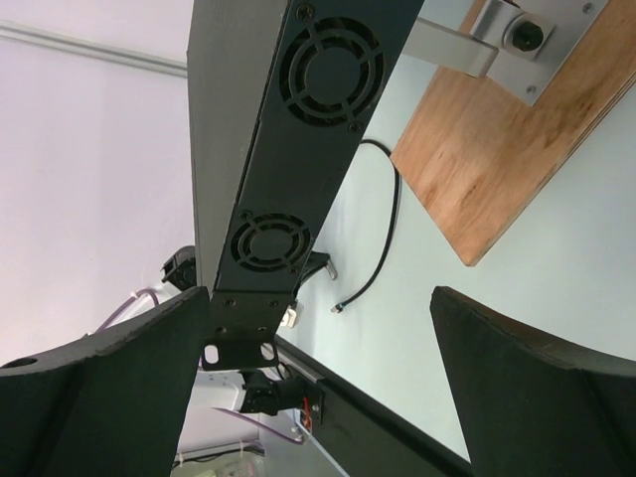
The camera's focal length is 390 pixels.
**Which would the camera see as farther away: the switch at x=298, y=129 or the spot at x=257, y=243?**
The spot at x=257, y=243

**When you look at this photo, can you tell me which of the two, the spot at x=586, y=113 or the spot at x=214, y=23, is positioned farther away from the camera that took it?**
The spot at x=586, y=113

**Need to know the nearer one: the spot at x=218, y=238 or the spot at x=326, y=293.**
The spot at x=218, y=238

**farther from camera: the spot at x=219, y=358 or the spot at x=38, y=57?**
The spot at x=38, y=57

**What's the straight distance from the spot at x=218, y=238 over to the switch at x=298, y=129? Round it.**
Roughly 0.07 m

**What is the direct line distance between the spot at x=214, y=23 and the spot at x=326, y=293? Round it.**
Roughly 0.58 m

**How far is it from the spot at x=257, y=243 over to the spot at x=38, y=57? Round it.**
Roughly 1.03 m

